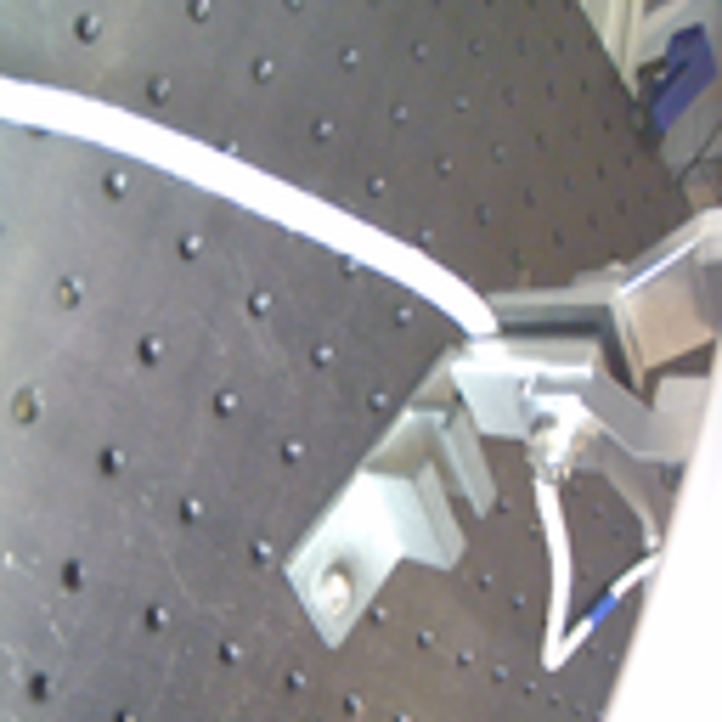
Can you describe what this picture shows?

A dark metal surface with a grid of holes has metal brackets mounted on it, with white cables running to and around them.

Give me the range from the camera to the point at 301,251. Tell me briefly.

18.1 centimetres from the camera.

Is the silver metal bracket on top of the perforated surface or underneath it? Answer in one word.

On

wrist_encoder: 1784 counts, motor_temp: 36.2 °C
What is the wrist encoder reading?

1784 counts

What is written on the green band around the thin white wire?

The band is blue, with no readable writing.

